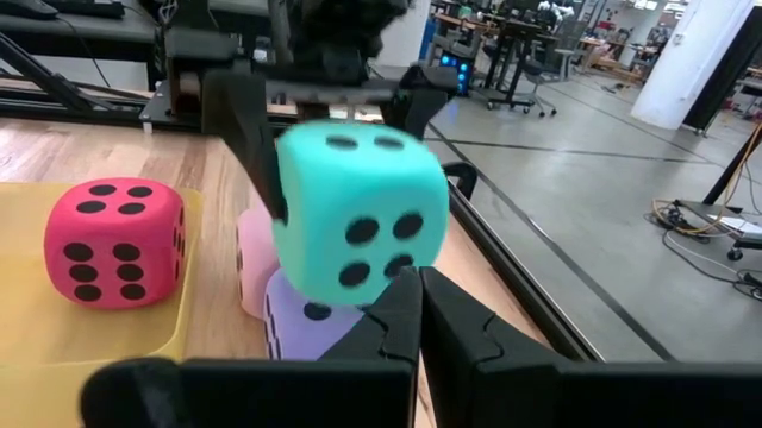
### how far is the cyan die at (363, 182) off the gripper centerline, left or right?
Left: 1.9 centimeters.

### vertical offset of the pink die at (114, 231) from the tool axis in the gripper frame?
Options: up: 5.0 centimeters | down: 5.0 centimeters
down: 5.0 centimeters

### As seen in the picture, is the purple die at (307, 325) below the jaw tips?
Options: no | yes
yes

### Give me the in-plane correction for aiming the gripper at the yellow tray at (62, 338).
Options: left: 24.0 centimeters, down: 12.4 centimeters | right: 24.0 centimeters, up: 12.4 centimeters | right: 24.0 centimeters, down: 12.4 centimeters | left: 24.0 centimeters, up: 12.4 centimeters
left: 24.0 centimeters, down: 12.4 centimeters

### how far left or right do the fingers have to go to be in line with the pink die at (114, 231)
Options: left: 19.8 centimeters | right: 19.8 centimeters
left: 19.8 centimeters

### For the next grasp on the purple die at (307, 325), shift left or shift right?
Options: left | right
left

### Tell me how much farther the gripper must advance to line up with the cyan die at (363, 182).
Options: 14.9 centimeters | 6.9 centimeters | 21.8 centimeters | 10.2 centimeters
6.9 centimeters

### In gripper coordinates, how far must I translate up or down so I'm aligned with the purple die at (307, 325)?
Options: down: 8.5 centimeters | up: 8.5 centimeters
down: 8.5 centimeters

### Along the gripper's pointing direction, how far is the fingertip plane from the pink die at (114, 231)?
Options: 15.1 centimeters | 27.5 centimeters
15.1 centimeters

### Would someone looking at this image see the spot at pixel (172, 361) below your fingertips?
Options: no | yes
yes

